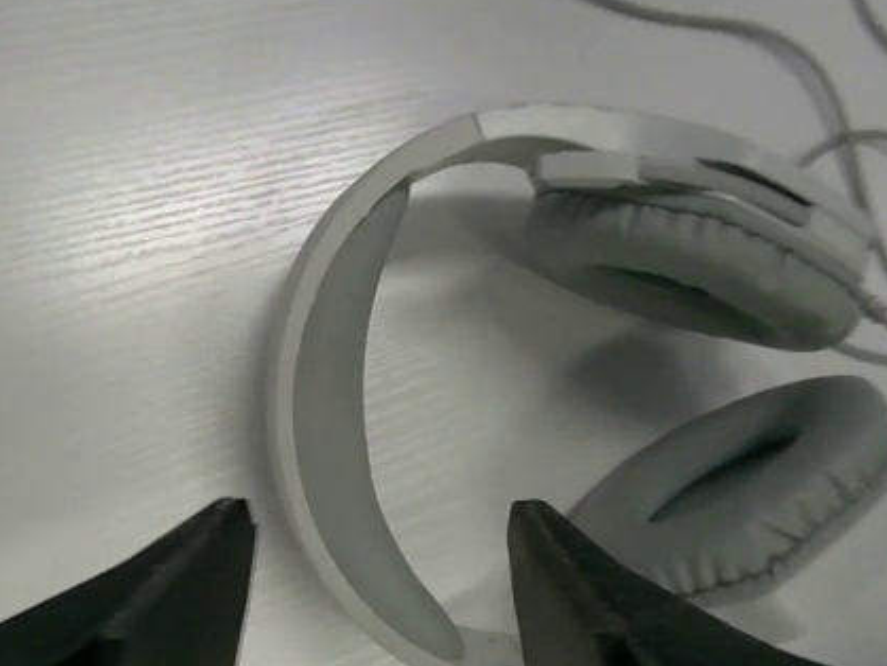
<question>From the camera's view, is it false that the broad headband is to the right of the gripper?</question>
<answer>No.</answer>
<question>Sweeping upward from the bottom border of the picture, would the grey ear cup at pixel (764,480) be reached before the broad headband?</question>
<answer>Yes.</answer>
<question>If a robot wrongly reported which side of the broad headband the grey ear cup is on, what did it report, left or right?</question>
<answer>Left.</answer>
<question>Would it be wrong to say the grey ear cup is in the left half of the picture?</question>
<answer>Yes.</answer>
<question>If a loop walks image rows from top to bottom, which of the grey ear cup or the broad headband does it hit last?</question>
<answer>The grey ear cup.</answer>
